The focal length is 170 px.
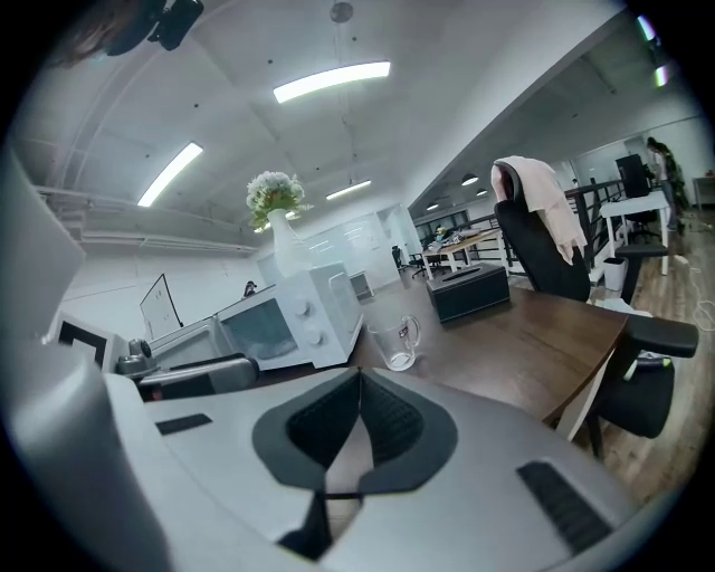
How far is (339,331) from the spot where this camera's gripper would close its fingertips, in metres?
0.303

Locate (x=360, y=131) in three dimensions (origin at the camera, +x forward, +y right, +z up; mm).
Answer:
(2866, -15, 3304)

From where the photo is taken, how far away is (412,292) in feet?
2.639

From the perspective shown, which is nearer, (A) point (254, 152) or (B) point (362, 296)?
(A) point (254, 152)

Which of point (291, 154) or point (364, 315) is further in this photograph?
point (291, 154)

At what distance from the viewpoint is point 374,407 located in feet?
0.282

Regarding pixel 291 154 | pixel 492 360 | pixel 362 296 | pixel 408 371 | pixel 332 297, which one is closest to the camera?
pixel 492 360

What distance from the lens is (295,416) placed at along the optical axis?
0.170 feet

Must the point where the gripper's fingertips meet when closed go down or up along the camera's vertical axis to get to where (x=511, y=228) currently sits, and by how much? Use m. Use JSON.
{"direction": "up", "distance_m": 0.217}

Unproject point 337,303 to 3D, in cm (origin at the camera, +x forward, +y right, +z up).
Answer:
(45.5, -6.3, -4.9)

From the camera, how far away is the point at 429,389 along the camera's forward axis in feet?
0.232

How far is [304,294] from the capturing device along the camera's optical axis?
1.209ft

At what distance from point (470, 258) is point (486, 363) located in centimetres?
370.0

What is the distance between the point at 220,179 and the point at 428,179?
15.041ft

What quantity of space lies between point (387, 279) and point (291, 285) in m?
5.046

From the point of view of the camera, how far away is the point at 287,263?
443mm

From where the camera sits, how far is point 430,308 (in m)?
0.538

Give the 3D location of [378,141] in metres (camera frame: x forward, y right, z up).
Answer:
(3.357, 0.418, 3.509)

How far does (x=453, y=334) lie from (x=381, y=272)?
499.5 cm

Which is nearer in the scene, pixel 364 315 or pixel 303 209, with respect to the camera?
pixel 303 209

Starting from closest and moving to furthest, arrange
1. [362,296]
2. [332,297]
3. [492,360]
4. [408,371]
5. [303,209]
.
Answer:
[492,360] < [408,371] < [332,297] < [303,209] < [362,296]

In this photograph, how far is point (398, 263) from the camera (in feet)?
18.096

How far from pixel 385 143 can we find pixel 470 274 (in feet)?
15.564

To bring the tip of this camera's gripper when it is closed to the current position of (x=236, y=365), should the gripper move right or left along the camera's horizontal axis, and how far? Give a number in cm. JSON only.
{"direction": "left", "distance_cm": 8.7}

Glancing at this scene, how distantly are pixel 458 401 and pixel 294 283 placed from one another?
370mm

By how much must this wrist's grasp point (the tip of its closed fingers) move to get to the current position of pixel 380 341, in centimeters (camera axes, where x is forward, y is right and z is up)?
(20.4, 4.4, -5.4)

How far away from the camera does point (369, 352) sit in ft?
1.390
